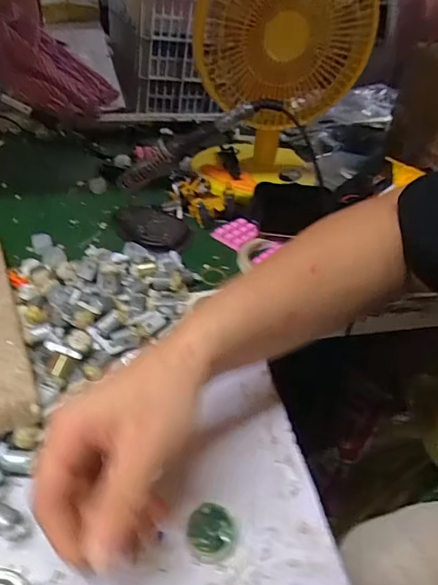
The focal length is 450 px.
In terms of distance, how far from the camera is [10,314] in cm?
42.0

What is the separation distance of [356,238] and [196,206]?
0.964 feet

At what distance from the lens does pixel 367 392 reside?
0.945 meters

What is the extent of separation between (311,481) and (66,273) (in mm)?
293

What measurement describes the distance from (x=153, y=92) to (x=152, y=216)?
0.999m

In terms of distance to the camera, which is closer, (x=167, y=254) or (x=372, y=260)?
(x=372, y=260)

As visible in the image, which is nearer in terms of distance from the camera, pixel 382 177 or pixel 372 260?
pixel 372 260

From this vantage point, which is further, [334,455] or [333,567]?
[334,455]

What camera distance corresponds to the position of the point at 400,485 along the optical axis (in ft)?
3.012

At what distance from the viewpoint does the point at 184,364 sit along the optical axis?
10.02 inches

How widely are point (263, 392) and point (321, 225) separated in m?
0.159

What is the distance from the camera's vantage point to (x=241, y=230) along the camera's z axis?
0.595 m

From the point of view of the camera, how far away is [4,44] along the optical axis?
748 millimetres

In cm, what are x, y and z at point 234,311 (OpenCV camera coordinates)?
(0.9, 1.1, 28.1)

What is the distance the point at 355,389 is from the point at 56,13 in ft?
4.453

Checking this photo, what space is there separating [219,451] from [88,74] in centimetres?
74.5

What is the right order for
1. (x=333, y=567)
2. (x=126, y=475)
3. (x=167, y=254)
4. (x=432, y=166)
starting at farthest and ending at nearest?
1. (x=432, y=166)
2. (x=167, y=254)
3. (x=333, y=567)
4. (x=126, y=475)

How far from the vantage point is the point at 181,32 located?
1.280 meters

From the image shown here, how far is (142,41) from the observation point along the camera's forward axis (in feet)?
4.402

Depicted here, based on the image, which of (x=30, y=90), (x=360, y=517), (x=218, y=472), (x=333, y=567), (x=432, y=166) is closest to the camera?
(x=333, y=567)

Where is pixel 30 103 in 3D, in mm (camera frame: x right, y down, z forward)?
(-336, -336, 777)

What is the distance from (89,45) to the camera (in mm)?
1058

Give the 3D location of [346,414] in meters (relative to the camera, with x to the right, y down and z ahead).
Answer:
(0.254, 0.245, 0.944)
